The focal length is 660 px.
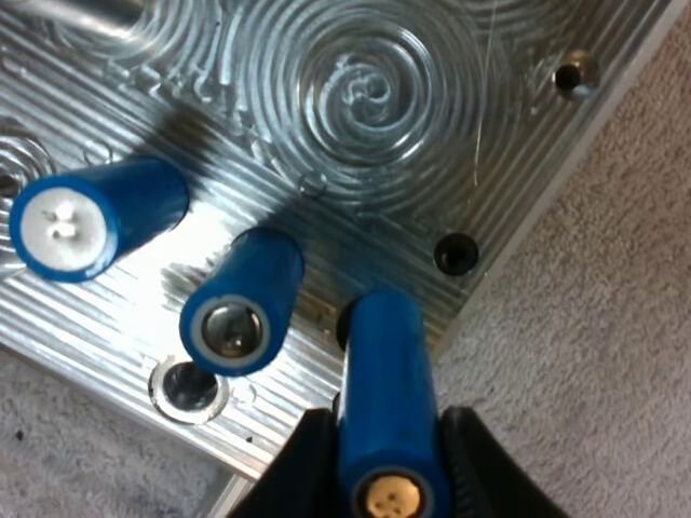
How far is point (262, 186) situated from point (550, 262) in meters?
0.106

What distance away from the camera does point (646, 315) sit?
217mm

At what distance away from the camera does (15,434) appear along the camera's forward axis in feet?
0.730

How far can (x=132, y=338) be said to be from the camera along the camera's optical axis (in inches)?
6.18

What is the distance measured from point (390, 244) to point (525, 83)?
0.046 metres

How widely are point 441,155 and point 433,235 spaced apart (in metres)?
0.018

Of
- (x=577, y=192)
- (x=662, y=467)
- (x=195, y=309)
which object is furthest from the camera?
(x=662, y=467)

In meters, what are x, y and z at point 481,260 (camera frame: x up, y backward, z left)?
(0.002, -0.154, -0.030)

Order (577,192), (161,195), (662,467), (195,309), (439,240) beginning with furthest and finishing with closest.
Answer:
(662,467), (577,192), (439,240), (161,195), (195,309)

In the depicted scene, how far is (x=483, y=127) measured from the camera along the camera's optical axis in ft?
0.479

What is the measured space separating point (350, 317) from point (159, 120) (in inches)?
2.41

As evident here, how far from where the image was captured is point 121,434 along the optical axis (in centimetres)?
22.4

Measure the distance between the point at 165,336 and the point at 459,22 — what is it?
97 mm

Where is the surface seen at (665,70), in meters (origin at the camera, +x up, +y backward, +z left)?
(0.059, -0.197, -0.092)

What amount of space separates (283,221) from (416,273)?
33mm

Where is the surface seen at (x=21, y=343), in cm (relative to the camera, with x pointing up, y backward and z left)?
(-1.8, -15.8, 7.9)

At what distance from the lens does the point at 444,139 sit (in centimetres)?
14.7

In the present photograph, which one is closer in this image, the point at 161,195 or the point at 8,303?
the point at 161,195

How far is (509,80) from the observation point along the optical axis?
0.143m

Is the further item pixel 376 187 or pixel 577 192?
pixel 577 192

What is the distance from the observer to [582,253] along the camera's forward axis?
0.211 metres

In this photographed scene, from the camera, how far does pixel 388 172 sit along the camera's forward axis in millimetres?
149

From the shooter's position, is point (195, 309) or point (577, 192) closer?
point (195, 309)
